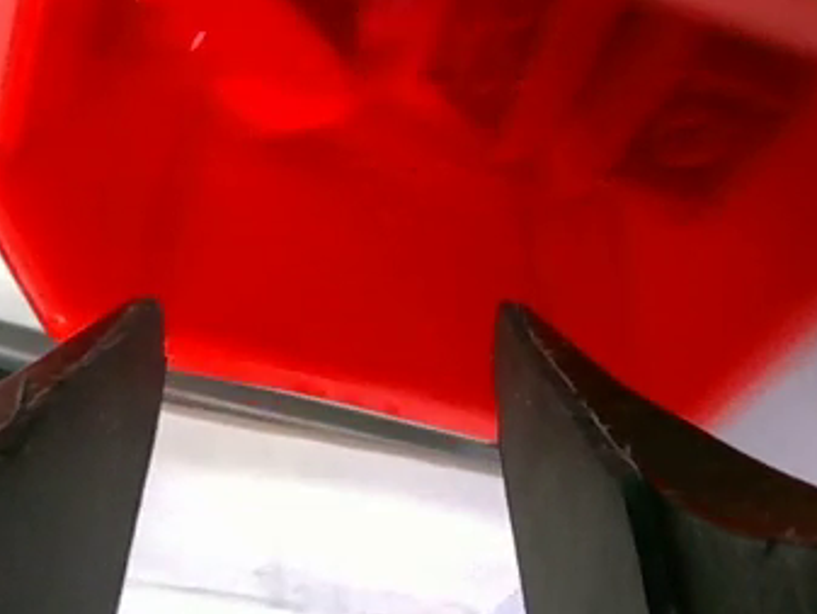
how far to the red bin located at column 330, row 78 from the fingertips Approx. 6.6 centimeters
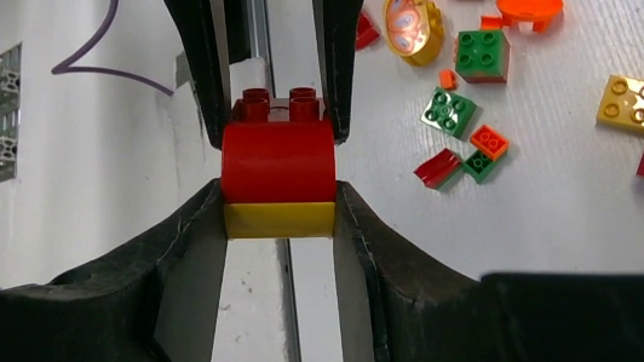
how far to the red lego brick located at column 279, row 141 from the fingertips Approx. 2.0 centimeters
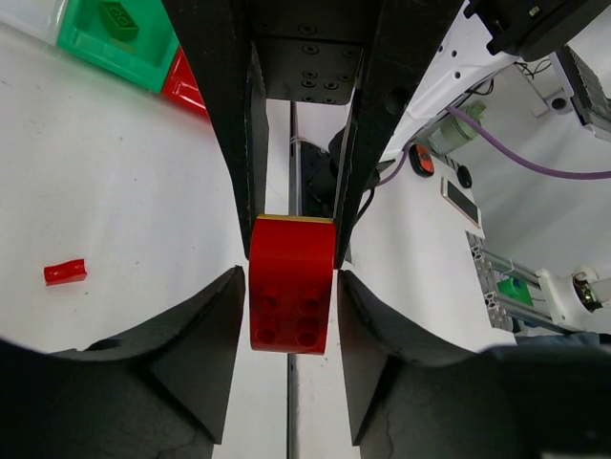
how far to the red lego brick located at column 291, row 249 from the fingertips Approx. 1.7 centimeters
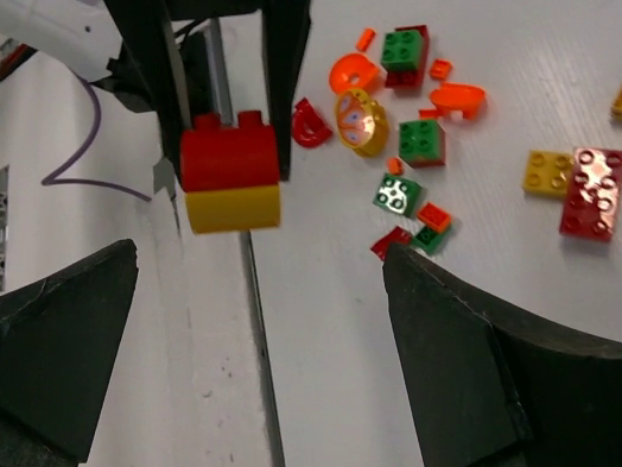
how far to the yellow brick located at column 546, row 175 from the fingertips Approx. 30.2 centimeters
